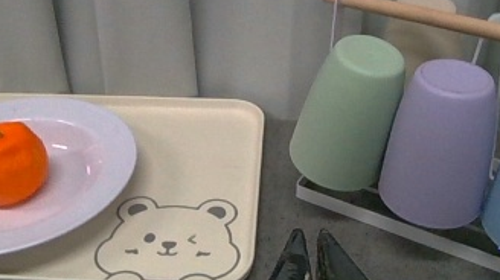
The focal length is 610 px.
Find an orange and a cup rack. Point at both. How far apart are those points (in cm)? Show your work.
Orange: at (2, 159), depth ≈ 50.9 cm
Cup rack: at (468, 242), depth ≈ 48.1 cm
Difference in the image plane ≈ 38.7 cm
Depth difference = 50.9 - 48.1 = 2.8 cm
Distance = √(difference in the image plane² + depth difference²) = √(38.7² + 2.8²) = 38.8 cm
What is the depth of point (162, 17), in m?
0.620
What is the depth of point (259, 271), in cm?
47.5
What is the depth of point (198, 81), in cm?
68.8
